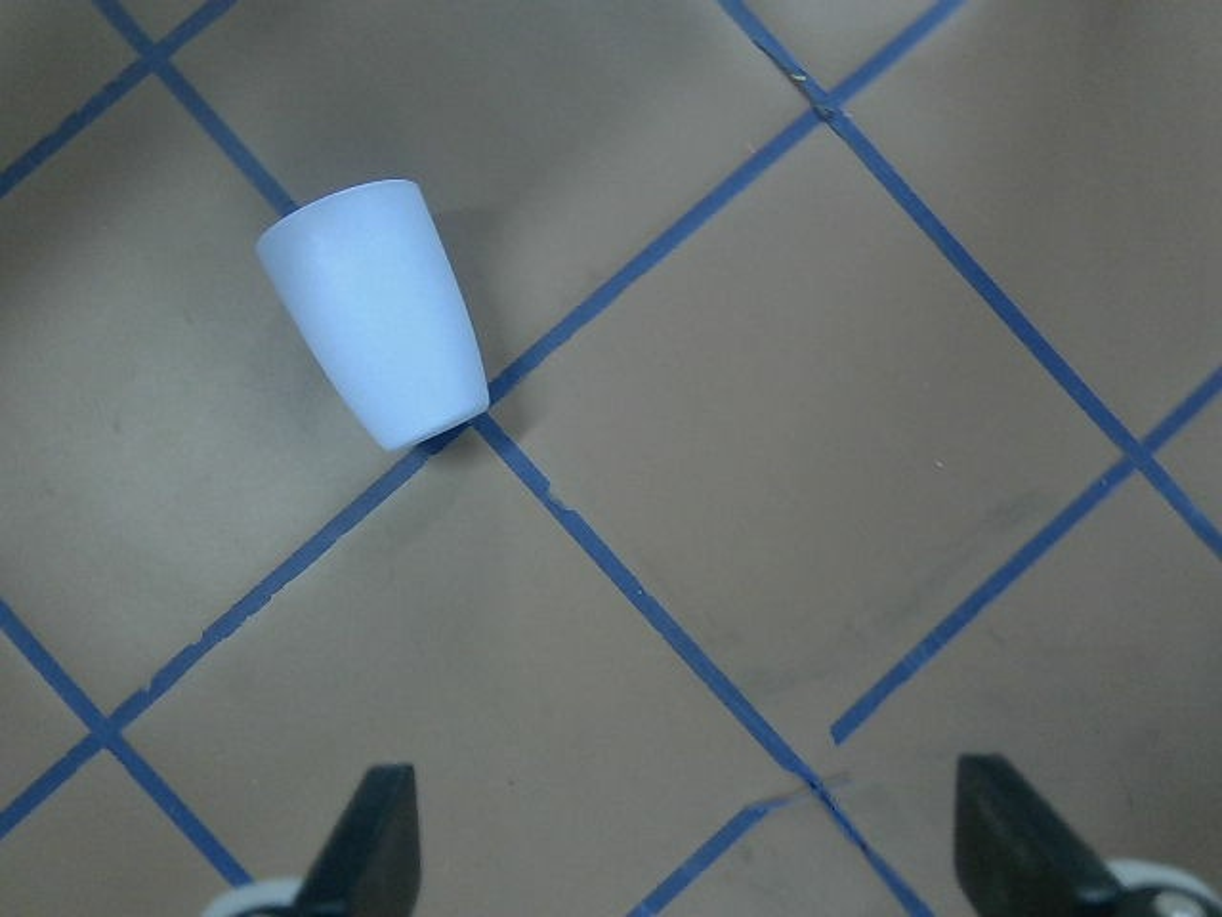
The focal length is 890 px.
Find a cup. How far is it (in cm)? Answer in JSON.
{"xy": [358, 268], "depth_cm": 37.4}
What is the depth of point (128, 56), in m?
0.446
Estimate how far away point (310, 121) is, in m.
0.448
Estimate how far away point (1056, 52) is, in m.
0.462
